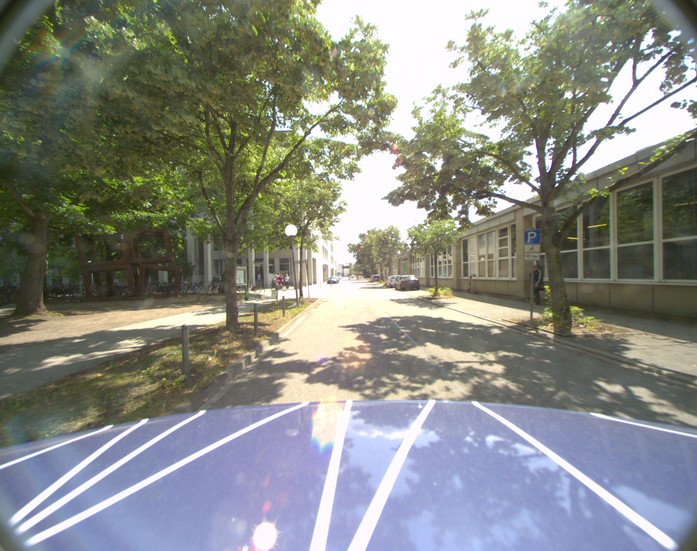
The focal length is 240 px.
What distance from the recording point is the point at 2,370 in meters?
4.30

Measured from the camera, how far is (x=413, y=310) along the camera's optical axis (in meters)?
11.7

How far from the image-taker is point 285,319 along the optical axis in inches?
347

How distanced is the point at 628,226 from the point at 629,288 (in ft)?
82.9

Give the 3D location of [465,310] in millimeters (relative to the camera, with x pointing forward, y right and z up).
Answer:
(10896, 5163, -1413)

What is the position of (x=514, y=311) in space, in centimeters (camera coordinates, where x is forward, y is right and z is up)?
(998, 670, -134)

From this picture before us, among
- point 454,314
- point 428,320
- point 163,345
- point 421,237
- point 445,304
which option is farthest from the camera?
point 421,237

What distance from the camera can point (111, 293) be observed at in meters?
17.2

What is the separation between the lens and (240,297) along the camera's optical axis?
54.9 ft

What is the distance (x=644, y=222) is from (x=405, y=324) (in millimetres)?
9126

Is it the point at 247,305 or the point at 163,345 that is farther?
the point at 247,305

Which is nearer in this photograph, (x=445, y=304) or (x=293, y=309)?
(x=293, y=309)

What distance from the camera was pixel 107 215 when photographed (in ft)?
27.0

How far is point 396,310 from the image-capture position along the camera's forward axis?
36.9 feet

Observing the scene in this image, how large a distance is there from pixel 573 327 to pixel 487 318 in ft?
9.31

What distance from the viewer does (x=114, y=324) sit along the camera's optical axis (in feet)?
27.3

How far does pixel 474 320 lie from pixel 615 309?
4440 millimetres

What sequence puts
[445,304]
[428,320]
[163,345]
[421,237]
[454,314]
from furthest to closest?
1. [421,237]
2. [445,304]
3. [454,314]
4. [428,320]
5. [163,345]

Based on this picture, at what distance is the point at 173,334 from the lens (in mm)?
6973

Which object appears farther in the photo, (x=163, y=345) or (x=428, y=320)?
(x=428, y=320)

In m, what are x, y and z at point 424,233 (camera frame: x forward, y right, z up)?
(14.63, 4.44, 2.66)

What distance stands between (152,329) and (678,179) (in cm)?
1950

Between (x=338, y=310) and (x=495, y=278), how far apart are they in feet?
33.9
